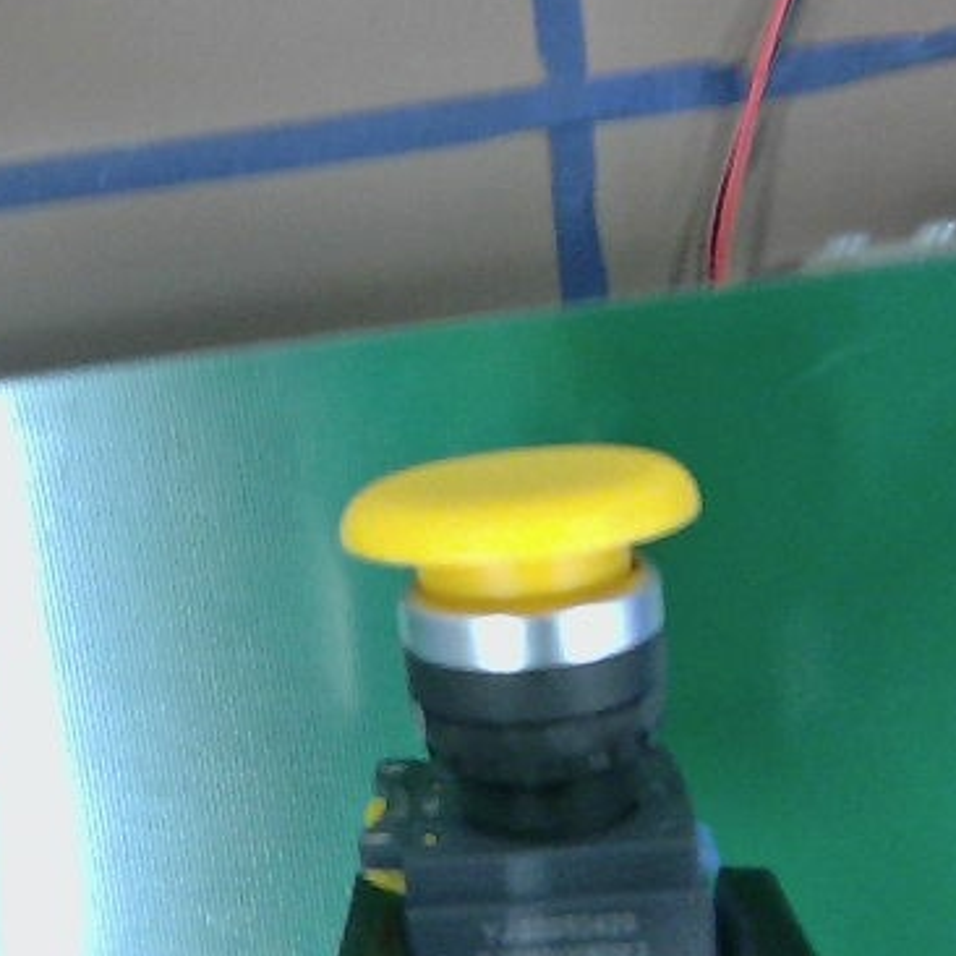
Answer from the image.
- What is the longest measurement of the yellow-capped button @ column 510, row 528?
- ~1.6 inches
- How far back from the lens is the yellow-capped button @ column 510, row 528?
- ~5.1 inches
